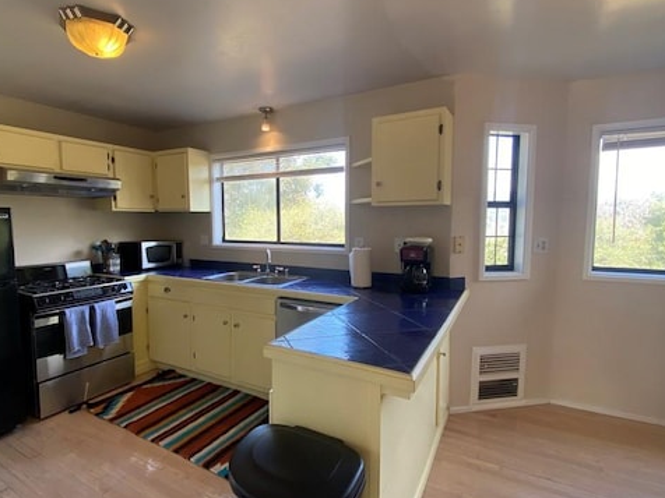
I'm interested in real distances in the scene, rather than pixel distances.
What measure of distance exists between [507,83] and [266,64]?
1715 mm

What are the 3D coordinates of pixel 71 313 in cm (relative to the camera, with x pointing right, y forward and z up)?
(-190, 244, -47)

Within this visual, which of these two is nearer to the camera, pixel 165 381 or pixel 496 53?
pixel 496 53

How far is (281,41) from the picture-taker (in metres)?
1.99

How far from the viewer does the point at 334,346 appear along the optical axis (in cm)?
142

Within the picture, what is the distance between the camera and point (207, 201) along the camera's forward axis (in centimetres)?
360

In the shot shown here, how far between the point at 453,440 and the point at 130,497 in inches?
76.0

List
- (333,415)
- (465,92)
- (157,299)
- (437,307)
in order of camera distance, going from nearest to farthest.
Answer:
(333,415), (437,307), (465,92), (157,299)

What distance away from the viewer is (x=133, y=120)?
344cm

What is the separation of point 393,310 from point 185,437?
1584 mm

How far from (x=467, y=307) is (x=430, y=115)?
140 cm

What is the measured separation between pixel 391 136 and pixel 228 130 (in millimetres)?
1775

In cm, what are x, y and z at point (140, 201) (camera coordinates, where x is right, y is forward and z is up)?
(-191, 339, 47)

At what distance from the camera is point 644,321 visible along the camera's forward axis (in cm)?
278

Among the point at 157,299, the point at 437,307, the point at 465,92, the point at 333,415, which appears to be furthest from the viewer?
the point at 157,299

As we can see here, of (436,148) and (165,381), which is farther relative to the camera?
(165,381)

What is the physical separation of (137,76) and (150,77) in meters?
0.08

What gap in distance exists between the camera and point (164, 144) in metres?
3.85

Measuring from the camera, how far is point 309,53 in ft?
7.10

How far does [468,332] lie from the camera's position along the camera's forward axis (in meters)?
2.83

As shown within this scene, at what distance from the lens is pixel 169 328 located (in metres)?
3.09

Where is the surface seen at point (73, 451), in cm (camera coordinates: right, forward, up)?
(-160, 207, -124)
